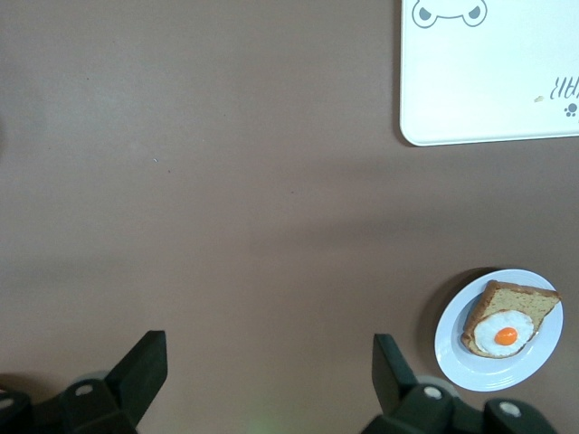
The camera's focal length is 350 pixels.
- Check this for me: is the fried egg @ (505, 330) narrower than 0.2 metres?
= Yes
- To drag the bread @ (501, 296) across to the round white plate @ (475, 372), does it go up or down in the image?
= down
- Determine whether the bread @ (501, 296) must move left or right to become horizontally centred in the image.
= left
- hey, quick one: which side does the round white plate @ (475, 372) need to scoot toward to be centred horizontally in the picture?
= left
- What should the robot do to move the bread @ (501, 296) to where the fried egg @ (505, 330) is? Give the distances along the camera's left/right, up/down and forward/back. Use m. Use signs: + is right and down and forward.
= +0.02, +0.06, +0.02
